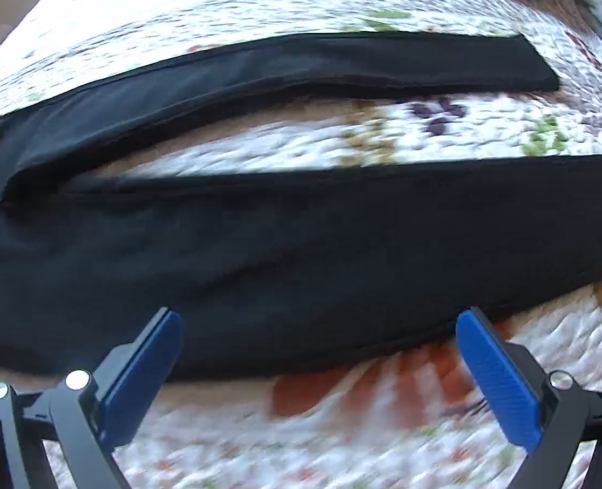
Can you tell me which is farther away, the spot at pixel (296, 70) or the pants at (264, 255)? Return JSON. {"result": "spot at pixel (296, 70)"}
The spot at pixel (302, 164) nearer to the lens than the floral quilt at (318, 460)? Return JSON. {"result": false}
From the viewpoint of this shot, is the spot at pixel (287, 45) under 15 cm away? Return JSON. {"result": false}
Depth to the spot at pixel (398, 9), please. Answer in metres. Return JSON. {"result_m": 0.373}
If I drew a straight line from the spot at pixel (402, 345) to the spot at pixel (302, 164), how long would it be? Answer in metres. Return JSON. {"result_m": 0.159}
